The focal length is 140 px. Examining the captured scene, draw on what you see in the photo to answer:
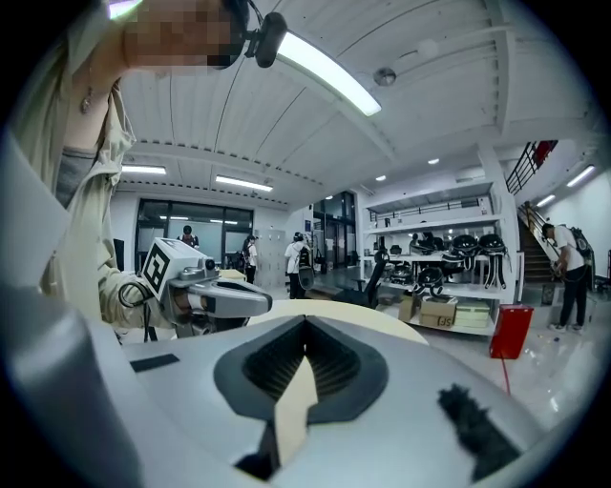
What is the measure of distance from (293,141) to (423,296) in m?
2.86

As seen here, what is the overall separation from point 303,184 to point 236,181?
1471 millimetres

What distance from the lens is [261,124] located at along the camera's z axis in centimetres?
162.1

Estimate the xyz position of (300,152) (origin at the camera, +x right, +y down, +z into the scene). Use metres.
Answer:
(-0.110, -1.610, 2.273)

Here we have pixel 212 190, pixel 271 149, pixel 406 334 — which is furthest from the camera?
pixel 212 190

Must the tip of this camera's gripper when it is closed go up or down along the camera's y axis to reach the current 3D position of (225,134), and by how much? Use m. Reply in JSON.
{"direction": "up", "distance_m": 1.710}

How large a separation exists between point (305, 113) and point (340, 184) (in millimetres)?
1880

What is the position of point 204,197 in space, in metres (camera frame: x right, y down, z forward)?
(-2.899, -1.310, 3.504)

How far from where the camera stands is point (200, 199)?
11.393ft

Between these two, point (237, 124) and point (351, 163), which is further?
point (351, 163)

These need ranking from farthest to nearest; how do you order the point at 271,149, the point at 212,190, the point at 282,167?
the point at 212,190
the point at 282,167
the point at 271,149

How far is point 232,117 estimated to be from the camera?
1.42 m

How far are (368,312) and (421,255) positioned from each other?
4.802 ft

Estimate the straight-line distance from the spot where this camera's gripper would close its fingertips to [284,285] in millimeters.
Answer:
4273

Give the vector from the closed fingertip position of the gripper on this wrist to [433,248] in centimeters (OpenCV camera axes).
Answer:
(174.7, 1.1, 148.3)

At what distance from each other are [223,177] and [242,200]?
5.722 ft

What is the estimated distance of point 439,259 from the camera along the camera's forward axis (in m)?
1.31

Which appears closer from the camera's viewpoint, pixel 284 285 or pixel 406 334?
pixel 406 334

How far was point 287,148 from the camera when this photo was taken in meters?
2.17

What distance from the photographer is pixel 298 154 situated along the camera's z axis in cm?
234.7

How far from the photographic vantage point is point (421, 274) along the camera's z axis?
1568mm

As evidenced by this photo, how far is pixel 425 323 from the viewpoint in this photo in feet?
4.25

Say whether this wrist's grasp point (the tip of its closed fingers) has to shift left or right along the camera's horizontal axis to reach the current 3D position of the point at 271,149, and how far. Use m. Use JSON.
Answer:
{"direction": "left", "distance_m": 0.588}

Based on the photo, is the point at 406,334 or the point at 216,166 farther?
the point at 216,166

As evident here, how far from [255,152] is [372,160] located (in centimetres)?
221.6

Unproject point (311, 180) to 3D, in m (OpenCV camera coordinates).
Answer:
(0.125, -1.518, 3.290)

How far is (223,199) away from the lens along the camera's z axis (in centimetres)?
374.5
